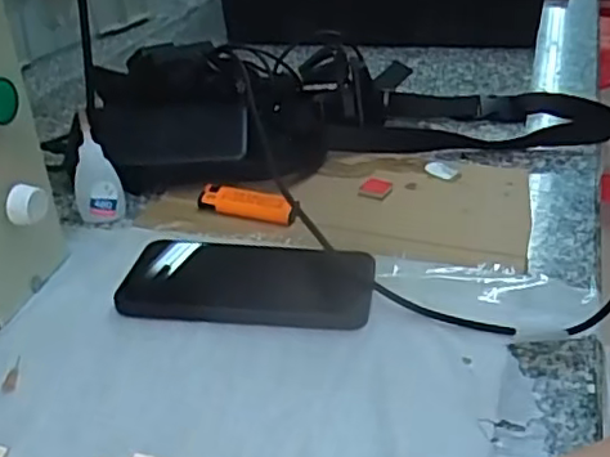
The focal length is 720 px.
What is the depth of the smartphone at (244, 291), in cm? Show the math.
Edges: (123, 277), (372, 294)
Actual size across the view ~ 16.9 cm
Apparent size = sqrt((372 - 123)**2 + (294 - 277)**2) = 250 px
Depth = focal length * actual size / apparent size = 720 * 16.9 / 250 = 48.7 cm
